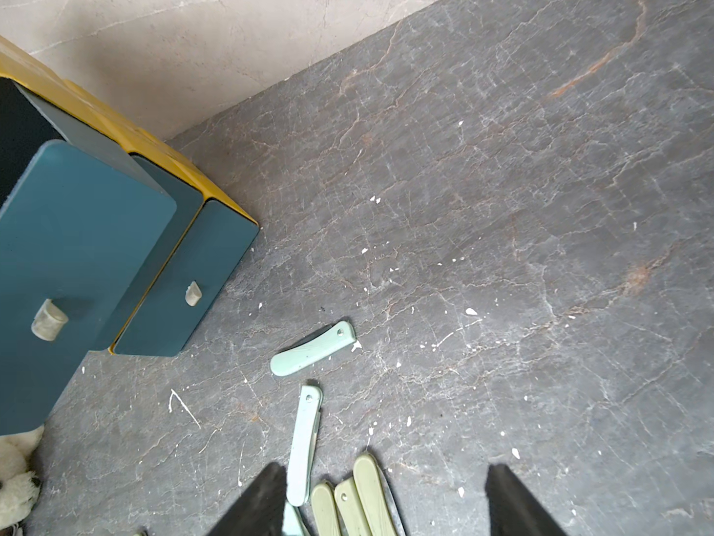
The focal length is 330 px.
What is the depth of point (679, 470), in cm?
20.6
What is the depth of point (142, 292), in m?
0.327
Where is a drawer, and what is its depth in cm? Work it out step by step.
Location: (217, 241)
Edges: (144, 354), (235, 212)
Span in pixels = √((235 − 144)² + (354 − 212)²) = 169 px
Physical span ≈ 18.0 cm
Depth = focal length × physical span ÷ span in pixels = 330 × 18.0 ÷ 169 = 35.1 cm
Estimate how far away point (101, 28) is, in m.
0.388
